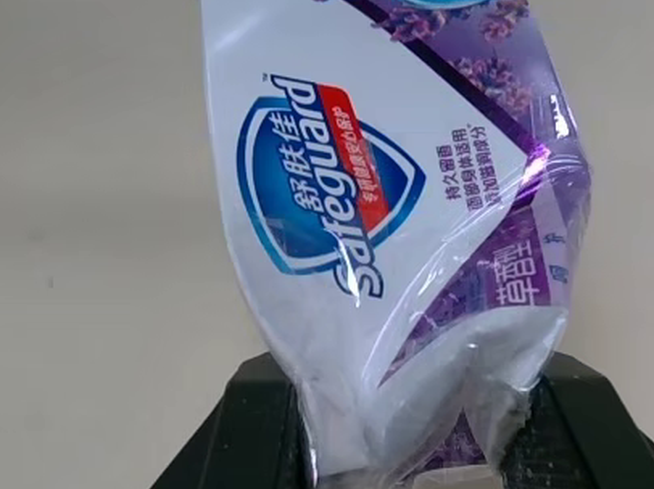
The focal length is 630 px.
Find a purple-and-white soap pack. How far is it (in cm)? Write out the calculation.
Pixel: (403, 176)
Edge pixels: (224, 228), (581, 148)
Size in pixels = sqrt((581 - 224)^2 + (228 - 148)^2) = 366 px
Real size: about 5.3 cm
Depth = focal length * real size / size in pixels = 630 * 5.3 / 366 = 9.1 cm
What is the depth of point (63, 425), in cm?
11.8
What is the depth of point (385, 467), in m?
0.078
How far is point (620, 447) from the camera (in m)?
0.067
